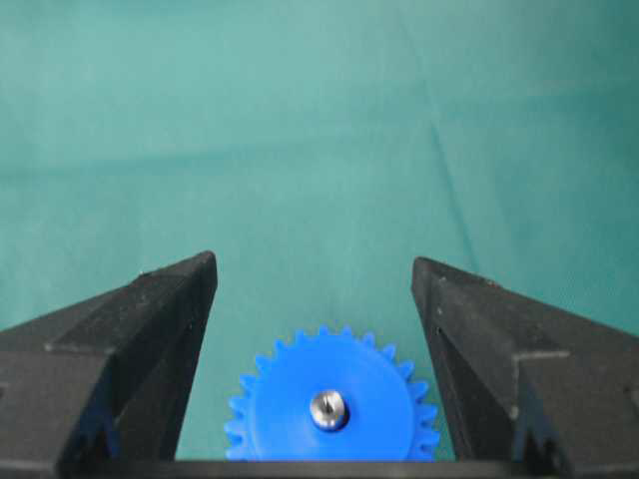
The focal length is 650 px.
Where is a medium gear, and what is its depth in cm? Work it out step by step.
Location: (285, 409)
Edge pixels: (245, 393), (424, 393)
Apparent size = 424 - 245 = 179 px
Actual size ~ 6.7 cm
Distance from the camera = focal length * actual size / apparent size = 650 * 6.7 / 179 = 24.3 cm
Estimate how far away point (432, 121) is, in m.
0.355
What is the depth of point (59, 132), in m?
0.359
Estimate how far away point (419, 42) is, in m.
0.386
